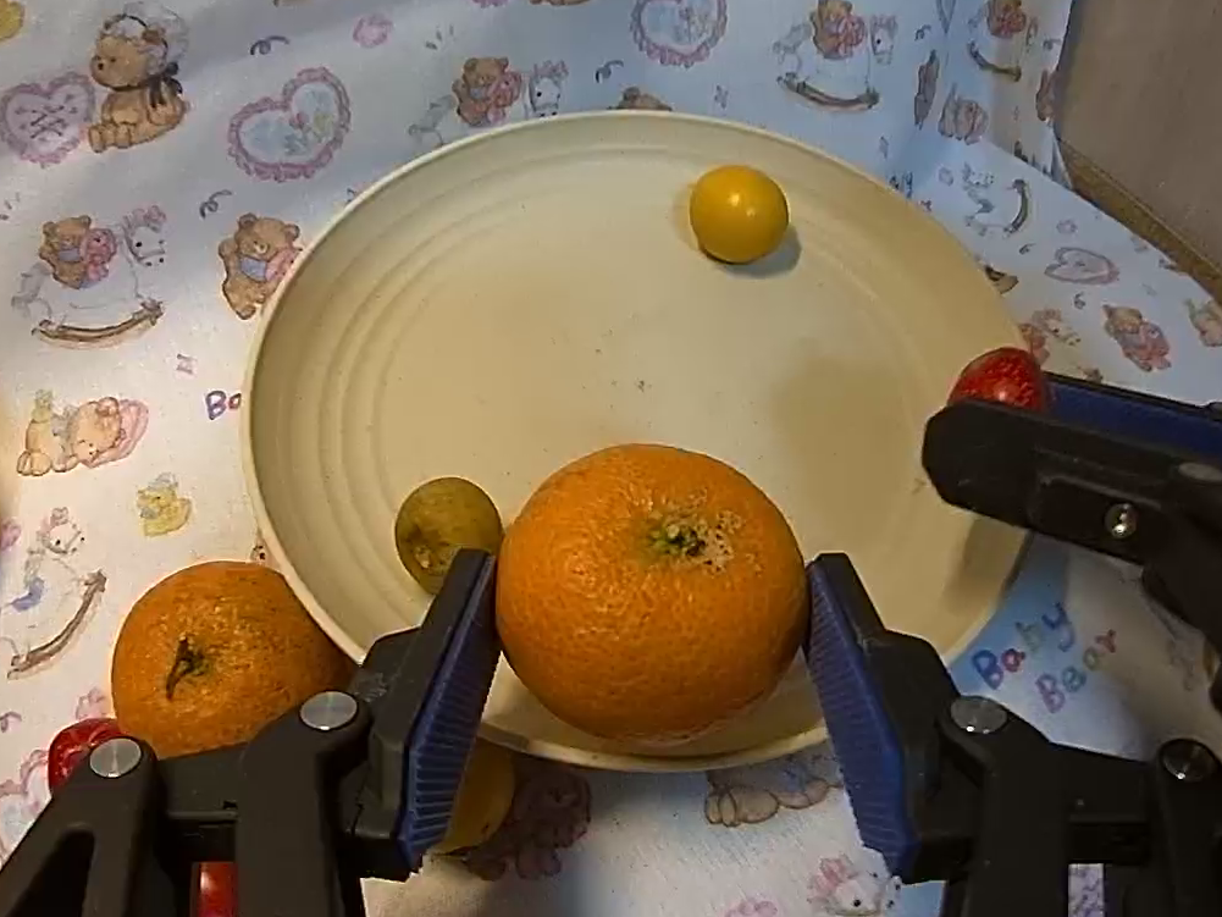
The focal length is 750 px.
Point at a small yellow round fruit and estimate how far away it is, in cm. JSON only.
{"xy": [739, 214], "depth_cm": 21.2}
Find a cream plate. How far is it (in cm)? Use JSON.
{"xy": [526, 342], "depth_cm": 20.0}
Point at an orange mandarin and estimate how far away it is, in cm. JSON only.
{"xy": [650, 590], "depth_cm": 10.0}
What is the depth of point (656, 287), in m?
0.22
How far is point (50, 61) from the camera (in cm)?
12.8
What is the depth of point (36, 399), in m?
0.17
